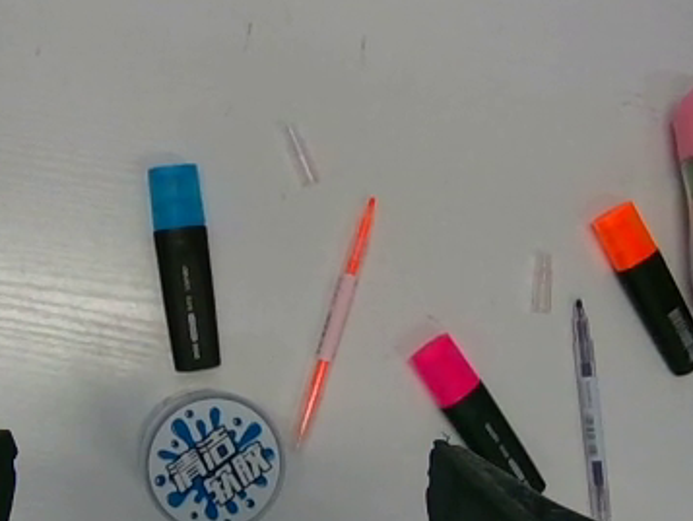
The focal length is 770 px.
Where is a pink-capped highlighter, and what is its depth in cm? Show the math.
Location: (472, 401)
Opposite edges: (458, 434), (498, 407)
Size in the image = sqrt((498 - 458)**2 + (434 - 407)**2) = 48 px
Physical size ~ 2.7 cm
Depth = focal length * physical size / size in the image = 770 * 2.7 / 48 = 43.3 cm
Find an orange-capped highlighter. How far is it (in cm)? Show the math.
Location: (649, 284)
Opposite edges: (631, 300), (672, 278)
Size in the image = sqrt((672 - 631)**2 + (300 - 278)**2) = 47 px
Physical size ~ 2.5 cm
Depth = focal length * physical size / size in the image = 770 * 2.5 / 47 = 41.0 cm
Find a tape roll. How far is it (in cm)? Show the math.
Location: (214, 463)
Opposite edges: (146, 462), (280, 462)
Size in the image = 280 - 146 = 134 px
Physical size ~ 5.9 cm
Depth = focal length * physical size / size in the image = 770 * 5.9 / 134 = 33.9 cm
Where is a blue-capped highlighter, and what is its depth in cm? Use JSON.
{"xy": [183, 265], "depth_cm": 38.8}
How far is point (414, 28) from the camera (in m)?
0.42
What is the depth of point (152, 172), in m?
0.39
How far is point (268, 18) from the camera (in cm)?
41.1
